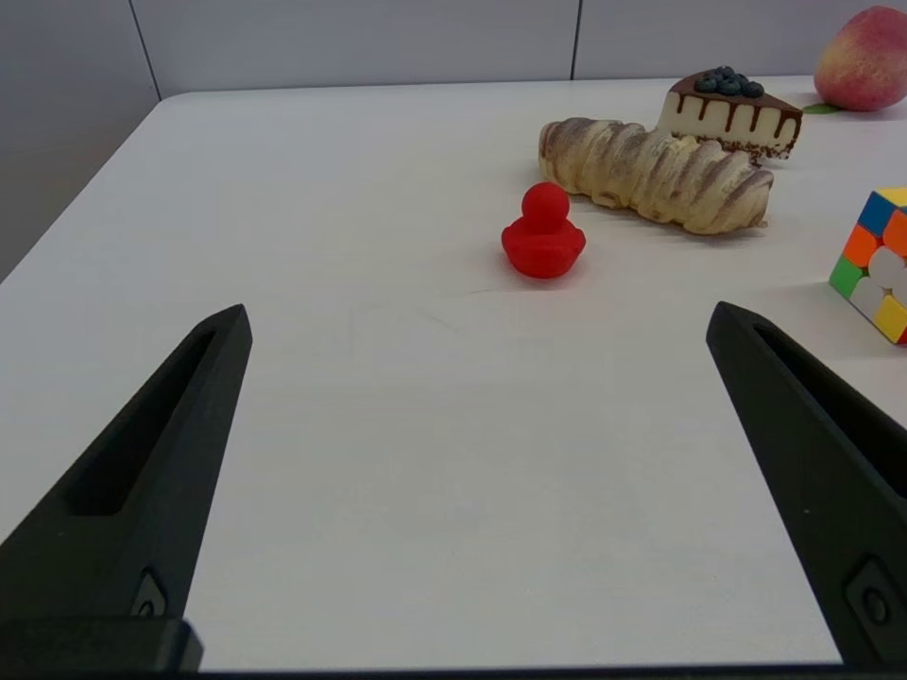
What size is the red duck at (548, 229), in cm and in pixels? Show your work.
Actual span ~ 4.8 cm
Endpoints: (523, 273), (568, 197)
Apparent span = sqrt((568 - 523)**2 + (273 - 197)**2) = 88 px
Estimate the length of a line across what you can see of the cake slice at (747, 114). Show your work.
Actual span ~ 9.2 cm
Endpoints: (670, 90), (799, 131)
Apparent span = sqrt((799 - 670)**2 + (131 - 90)**2) = 135 px
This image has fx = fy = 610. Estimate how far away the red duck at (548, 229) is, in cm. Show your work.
Depth = focal length * actual span / apparent span = 610 * 4.8 / 88 = 33.3 cm
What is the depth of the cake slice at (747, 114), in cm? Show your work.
Depth = focal length * actual span / apparent span = 610 * 9.2 / 135 = 41.6 cm
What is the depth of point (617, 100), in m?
0.54
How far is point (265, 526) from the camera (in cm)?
22.4
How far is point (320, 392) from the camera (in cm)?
27.6
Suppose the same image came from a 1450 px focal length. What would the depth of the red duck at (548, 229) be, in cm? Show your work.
Depth = focal length * actual span / apparent span = 1450 * 4.8 / 88 = 79.1 cm
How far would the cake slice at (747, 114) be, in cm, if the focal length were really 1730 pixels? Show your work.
Depth = focal length * actual span / apparent span = 1730 * 9.2 / 135 = 117.9 cm
